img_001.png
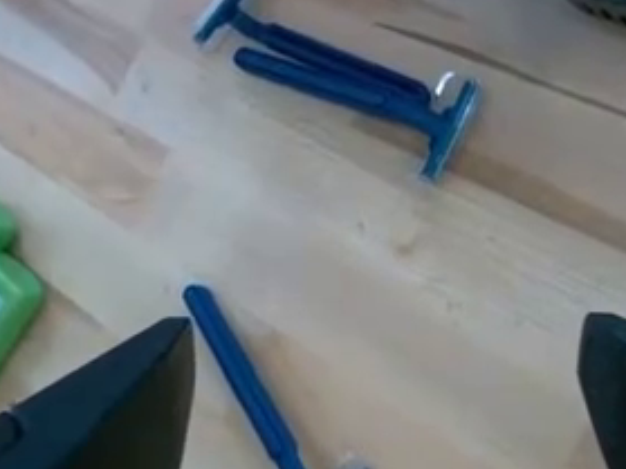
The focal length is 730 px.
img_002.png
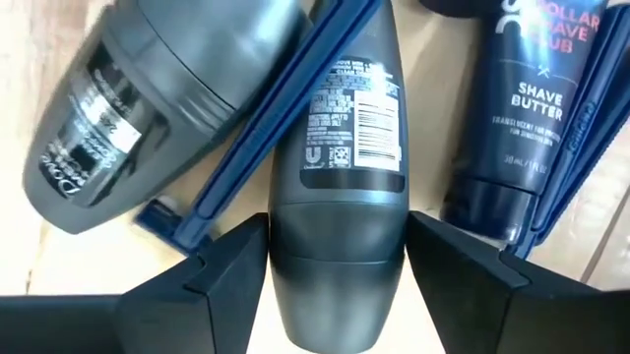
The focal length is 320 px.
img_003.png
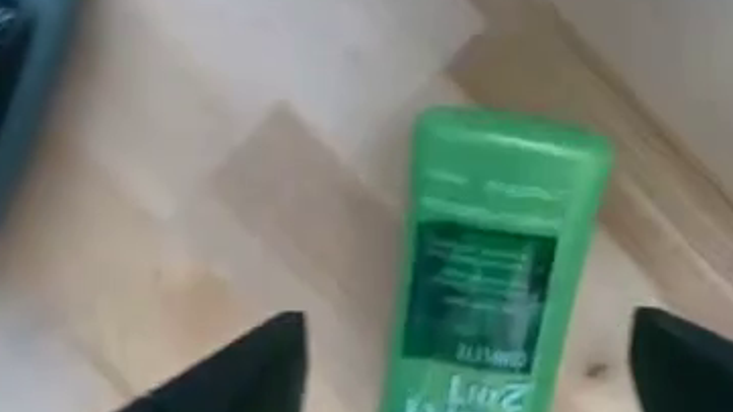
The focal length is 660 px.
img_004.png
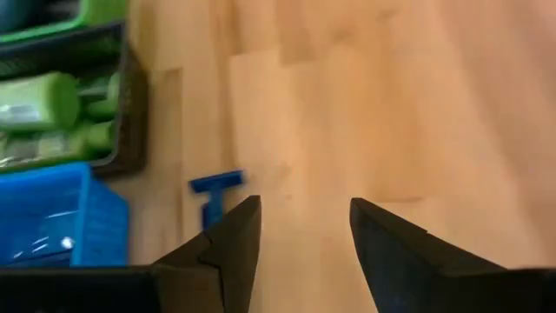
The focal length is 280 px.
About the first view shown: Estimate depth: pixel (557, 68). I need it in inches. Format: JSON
{"estimate_in": 10.7}

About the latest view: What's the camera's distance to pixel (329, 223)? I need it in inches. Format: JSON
{"estimate_in": 7.5}

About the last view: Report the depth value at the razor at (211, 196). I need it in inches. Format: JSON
{"estimate_in": 7.8}

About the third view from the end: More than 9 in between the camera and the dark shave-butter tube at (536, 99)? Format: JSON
{"estimate": false}

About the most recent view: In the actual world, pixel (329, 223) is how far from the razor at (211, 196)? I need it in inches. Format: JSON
{"estimate_in": 3.3}

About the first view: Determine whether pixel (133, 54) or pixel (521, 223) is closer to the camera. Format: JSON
{"estimate": "pixel (521, 223)"}

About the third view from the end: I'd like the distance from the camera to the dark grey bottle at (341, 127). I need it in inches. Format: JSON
{"estimate_in": 3.6}

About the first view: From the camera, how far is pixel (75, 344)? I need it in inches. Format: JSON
{"estimate_in": 13.7}

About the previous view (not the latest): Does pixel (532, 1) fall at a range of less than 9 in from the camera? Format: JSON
{"estimate": true}

